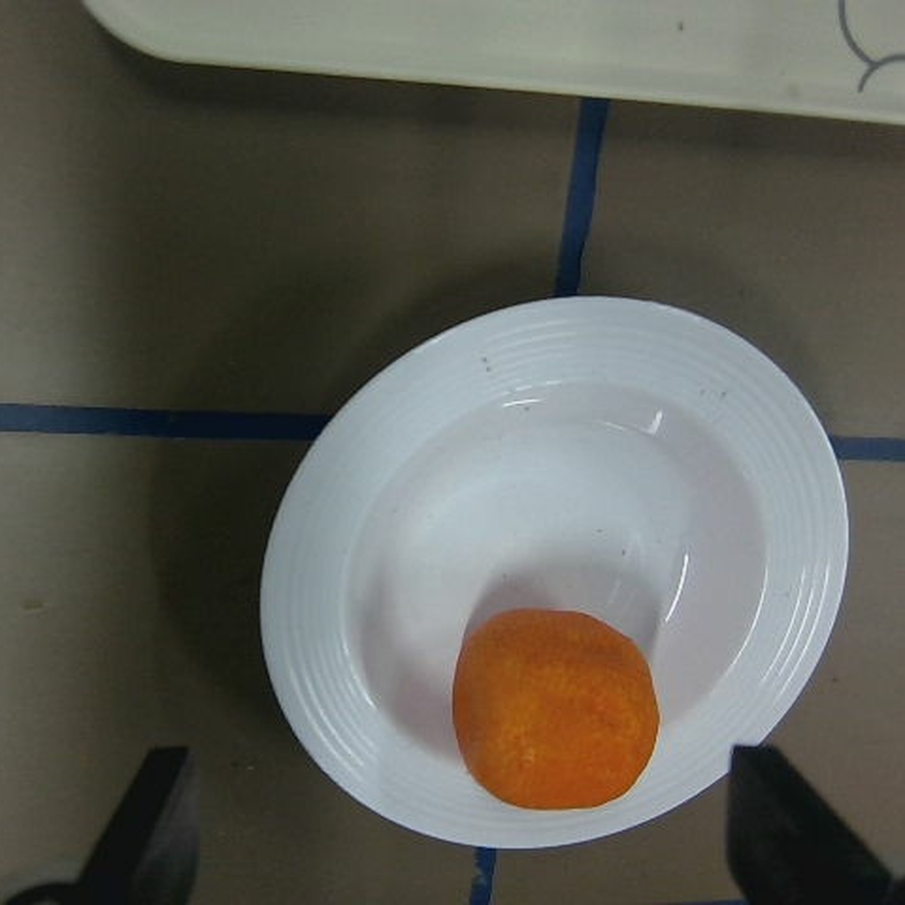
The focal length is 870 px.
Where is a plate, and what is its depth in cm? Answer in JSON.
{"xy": [609, 460], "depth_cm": 32.9}
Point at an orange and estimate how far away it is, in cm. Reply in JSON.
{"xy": [555, 702], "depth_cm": 29.5}
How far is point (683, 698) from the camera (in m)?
0.357
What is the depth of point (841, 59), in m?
0.301
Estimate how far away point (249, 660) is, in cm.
34.6
